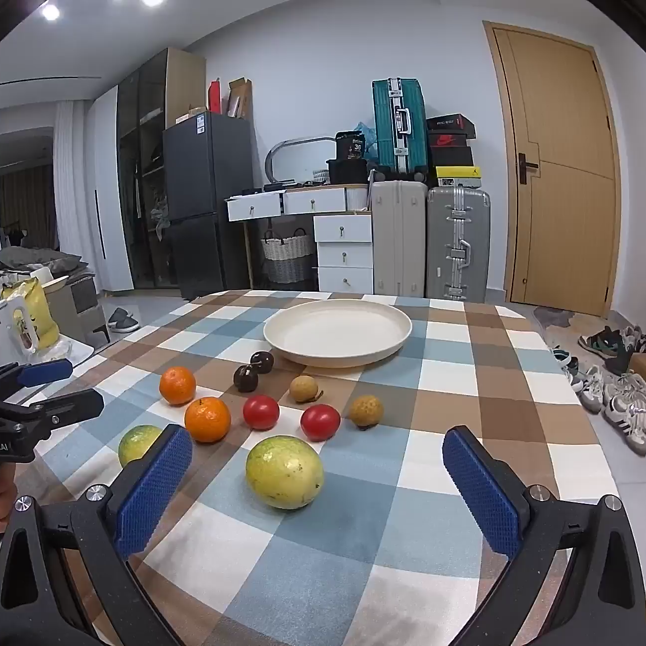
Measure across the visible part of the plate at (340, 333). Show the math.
True size ≈ 21.6 cm
Edges: (264, 333), (410, 333)
Size in pixels = 410 − 264 = 146 px
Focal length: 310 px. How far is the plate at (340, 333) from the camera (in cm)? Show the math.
Distance = focal length × true size ÷ size in pixels = 310 × 21.6 ÷ 146 = 45.9 cm
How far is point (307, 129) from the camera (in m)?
2.06
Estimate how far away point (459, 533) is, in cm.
17.0
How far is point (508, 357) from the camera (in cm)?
38.2
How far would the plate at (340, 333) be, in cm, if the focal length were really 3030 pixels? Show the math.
Distance = focal length × true size ÷ size in pixels = 3030 × 21.6 ÷ 146 = 448.3 cm
